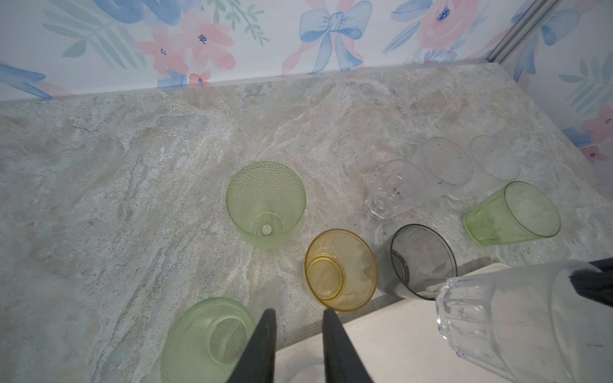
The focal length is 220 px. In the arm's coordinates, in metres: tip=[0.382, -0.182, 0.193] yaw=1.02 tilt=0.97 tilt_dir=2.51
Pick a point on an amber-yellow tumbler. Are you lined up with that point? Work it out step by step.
Amber-yellow tumbler: pixel (340, 270)
Going straight down, the gripper lands at: (281, 320)
Offset right in the image ~ 0.076 m
Offset up in the image ~ 0.055 m
Image right, in the arm's axes = (cos(yaw), sin(yaw)) = (cos(1.02), sin(1.02)) = (0.523, 0.852)
Image up, in the arm's axes = (-sin(yaw), cos(yaw)) = (-0.852, 0.523)
Move = offset right * image right + offset up * image up = 0.076 * (0.523, 0.852) + 0.055 * (-0.852, 0.523) = (-0.007, 0.094) m
Goal = tip + move = (0.382, -0.182) + (-0.007, 0.094) = (0.375, -0.088) m
Length of the move = sqrt((-0.007)**2 + 0.094**2) = 0.094 m
Lined up (within 0.02 m)? 0.094 >= 0.02, so no
